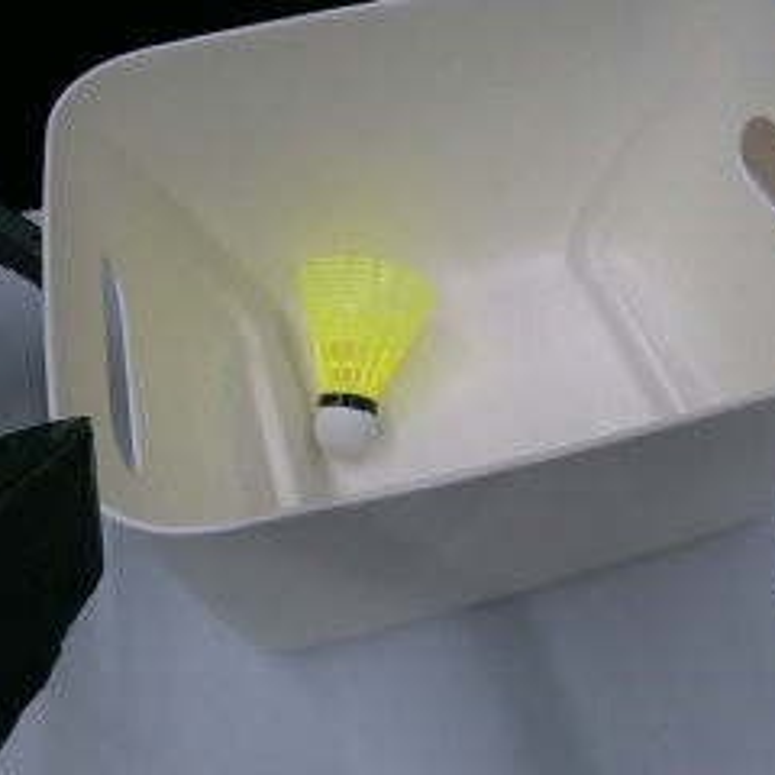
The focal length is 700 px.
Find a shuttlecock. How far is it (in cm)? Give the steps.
Location: (363, 343)
Endpoints: (366, 259), (366, 447)
Apparent size = 447 − 259 = 188 px
Physical size ≈ 8.5 cm
Distance from the camera = focal length × physical size / apparent size = 700 × 8.5 / 188 = 31.6 cm
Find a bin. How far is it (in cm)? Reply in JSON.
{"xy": [527, 485], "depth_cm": 16.4}
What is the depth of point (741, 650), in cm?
26.8
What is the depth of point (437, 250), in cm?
35.2
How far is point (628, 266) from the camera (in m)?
0.357
